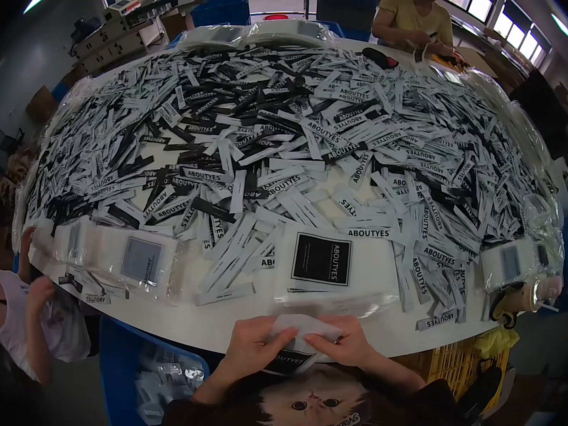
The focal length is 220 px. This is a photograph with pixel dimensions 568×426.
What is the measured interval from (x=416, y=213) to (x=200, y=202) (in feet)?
1.543

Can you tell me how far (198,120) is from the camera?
54.9 cm

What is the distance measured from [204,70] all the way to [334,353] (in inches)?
34.86

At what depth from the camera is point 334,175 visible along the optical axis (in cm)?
47.9

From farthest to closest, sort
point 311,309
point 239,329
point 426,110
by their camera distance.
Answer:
point 426,110, point 311,309, point 239,329

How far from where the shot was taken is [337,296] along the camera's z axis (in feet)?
1.185

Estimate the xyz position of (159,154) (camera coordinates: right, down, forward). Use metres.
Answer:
(-0.344, -0.162, 0.517)

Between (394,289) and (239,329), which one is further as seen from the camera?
(394,289)

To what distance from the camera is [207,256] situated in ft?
1.356

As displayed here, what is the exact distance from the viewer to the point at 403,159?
0.451 metres

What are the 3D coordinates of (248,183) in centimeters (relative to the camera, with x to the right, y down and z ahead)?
(-7.3, -6.1, 44.3)

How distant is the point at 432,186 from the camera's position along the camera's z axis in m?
0.441

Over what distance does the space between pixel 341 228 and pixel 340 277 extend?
104 millimetres

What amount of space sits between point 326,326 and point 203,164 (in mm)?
423

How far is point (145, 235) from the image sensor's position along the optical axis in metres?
0.400

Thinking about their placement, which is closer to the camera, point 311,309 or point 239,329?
point 239,329

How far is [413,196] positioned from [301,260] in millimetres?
276

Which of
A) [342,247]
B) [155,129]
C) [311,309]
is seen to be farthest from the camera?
[155,129]

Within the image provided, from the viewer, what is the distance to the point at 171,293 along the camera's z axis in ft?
1.166

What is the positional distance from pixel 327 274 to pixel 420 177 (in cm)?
32.4

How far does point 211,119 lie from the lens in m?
0.549

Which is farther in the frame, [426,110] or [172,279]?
[426,110]

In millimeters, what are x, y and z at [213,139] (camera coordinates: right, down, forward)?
(-180, -188, 514)
